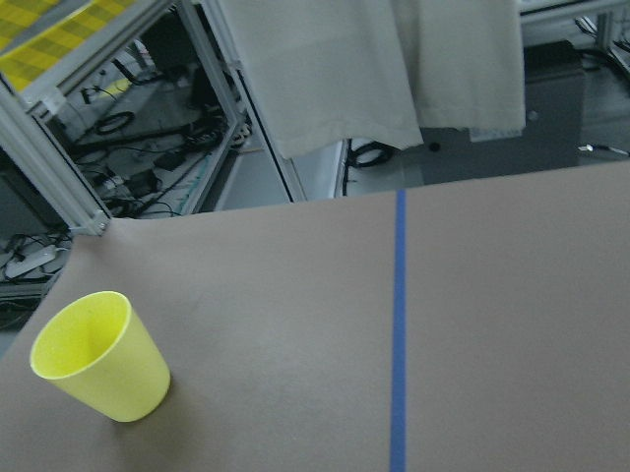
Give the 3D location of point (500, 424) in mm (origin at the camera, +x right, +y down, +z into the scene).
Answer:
(114, 114, 280)

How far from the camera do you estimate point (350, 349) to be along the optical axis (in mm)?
347

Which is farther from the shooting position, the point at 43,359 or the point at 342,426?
the point at 43,359

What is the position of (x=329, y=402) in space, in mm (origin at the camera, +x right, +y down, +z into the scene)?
(10, 116, 321)

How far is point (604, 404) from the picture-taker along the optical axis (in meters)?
0.271

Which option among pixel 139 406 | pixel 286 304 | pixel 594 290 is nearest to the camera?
pixel 594 290

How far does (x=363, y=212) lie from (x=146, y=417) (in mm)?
262

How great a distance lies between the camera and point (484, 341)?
1.049ft

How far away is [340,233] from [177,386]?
19.8 centimetres

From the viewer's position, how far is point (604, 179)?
39.2 cm

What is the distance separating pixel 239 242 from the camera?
1.555 feet

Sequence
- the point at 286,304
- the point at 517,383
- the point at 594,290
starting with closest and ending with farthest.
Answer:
the point at 517,383 → the point at 594,290 → the point at 286,304

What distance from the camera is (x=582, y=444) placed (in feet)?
0.851

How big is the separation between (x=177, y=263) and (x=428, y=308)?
0.267 m

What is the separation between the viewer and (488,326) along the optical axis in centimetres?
32.7

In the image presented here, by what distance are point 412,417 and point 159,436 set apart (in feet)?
0.614

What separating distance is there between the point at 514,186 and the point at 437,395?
21.5 cm

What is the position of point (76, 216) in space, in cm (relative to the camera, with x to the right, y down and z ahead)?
(-29.7, -2.6, 56.7)

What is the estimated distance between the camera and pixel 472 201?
1.371 ft

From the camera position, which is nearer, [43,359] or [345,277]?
[43,359]

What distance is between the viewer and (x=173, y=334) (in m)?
0.410

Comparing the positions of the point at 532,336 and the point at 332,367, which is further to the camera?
the point at 332,367

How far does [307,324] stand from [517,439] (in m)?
0.172
